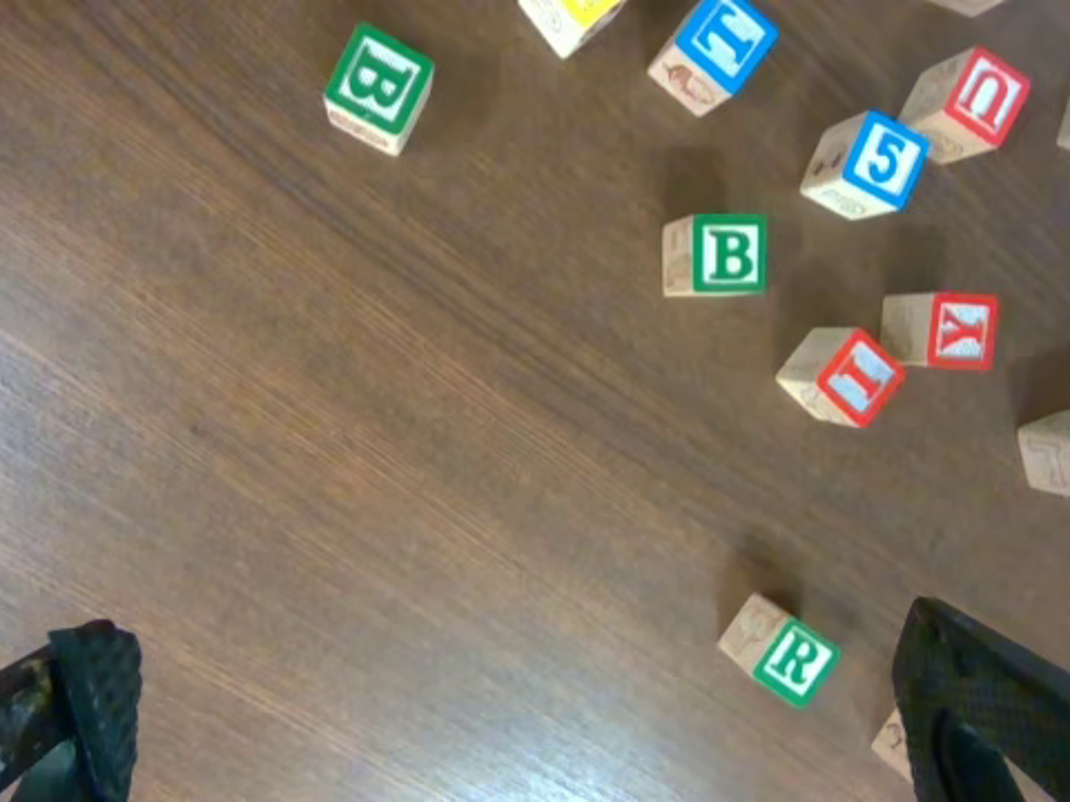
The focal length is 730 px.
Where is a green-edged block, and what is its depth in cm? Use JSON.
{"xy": [799, 660], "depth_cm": 29.9}
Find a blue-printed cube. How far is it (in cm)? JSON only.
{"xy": [868, 159], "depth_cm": 28.3}
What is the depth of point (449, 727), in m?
0.313
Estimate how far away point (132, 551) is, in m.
0.288
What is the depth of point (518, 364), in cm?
30.2
